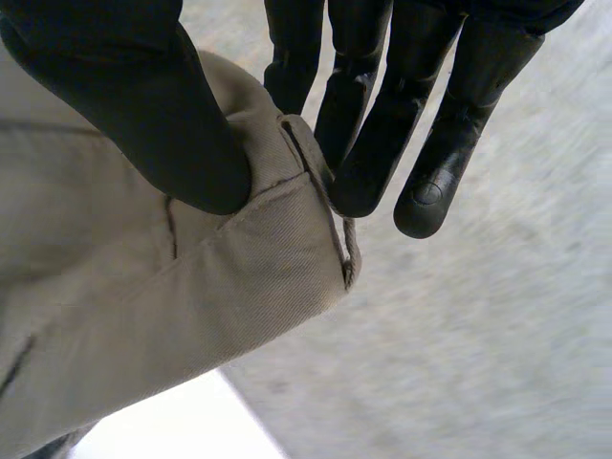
- How far away from the viewer does point (535, 352) sit in cm? Roughly is fine. Write numbers in words.
- fifty-nine centimetres
- How long would a straight line from point (447, 381) to point (233, 53) be in cm? Roughly is fine. Write numbers in words.
- seventy-five centimetres
- Distance from point (591, 361) to point (448, 246) in cm? Roughly is fine. Write numbers in words.
- twenty-seven centimetres
- Which of these is closer to the viewer: point (530, 404) or point (233, 53)?
- point (530, 404)
